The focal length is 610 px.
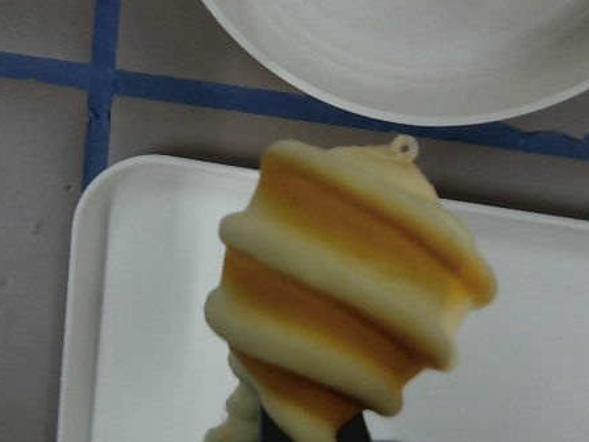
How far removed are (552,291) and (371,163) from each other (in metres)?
0.15

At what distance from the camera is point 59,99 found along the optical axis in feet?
0.80

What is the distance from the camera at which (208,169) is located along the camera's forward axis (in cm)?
23.3

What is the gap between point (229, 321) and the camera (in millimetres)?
128

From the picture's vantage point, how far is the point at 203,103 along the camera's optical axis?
24.1 centimetres

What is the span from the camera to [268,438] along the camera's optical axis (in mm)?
128

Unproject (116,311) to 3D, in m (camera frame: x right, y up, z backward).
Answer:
(-0.076, -0.038, -0.259)

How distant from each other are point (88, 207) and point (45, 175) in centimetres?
2.7

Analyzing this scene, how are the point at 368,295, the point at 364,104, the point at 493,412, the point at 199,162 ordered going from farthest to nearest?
the point at 493,412 > the point at 199,162 > the point at 364,104 > the point at 368,295

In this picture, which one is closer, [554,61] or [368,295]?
[368,295]

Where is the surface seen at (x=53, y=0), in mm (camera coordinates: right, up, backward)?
(-95, 87, -234)

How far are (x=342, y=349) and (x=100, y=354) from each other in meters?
0.17

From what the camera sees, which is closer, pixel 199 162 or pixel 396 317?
pixel 396 317

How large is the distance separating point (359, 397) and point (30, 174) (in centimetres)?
18.2

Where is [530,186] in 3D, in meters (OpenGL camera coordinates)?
(0.092, 0.014, -0.244)

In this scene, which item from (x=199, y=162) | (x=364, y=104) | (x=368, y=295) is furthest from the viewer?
(x=199, y=162)

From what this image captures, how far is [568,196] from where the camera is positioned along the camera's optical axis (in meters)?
0.24

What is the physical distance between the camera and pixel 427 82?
227 millimetres

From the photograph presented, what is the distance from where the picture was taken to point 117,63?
0.784 ft

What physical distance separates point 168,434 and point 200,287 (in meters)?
0.07

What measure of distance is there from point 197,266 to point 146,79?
0.259 ft

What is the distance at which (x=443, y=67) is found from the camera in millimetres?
229

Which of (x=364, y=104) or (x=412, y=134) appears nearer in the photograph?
(x=364, y=104)
